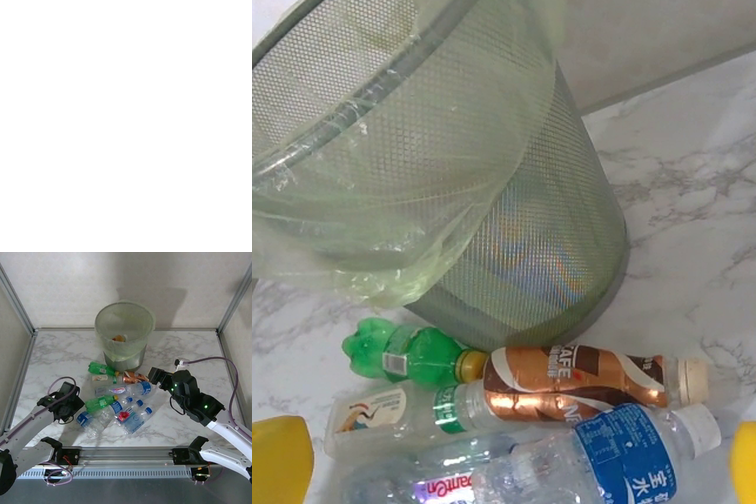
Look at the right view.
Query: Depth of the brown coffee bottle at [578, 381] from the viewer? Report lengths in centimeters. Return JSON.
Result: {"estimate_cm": 32.8}
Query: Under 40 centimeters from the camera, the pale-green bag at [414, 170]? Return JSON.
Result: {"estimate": true}
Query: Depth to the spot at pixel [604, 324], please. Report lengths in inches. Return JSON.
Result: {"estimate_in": 15.9}
